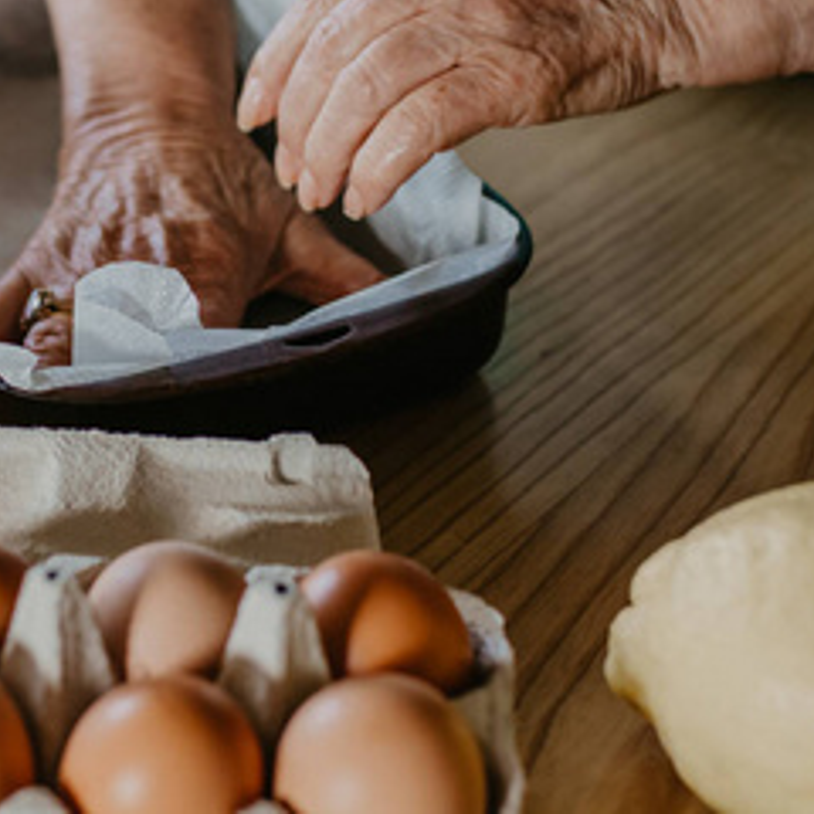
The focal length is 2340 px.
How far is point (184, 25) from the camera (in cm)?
93.5
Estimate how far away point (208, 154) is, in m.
0.91
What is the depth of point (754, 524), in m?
0.62
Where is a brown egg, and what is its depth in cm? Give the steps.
Pixel: (388, 618)
Edge pixels: (310, 574), (473, 666)
Apparent span = sqrt((473 - 310)^2 + (666 - 574)^2) = 187 px
Real span: about 4.8 cm
Distance from the camera = focal length * real span / apparent span = 2340 * 4.8 / 187 = 60.1 cm
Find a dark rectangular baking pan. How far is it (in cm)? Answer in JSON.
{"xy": [123, 405], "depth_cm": 71.2}
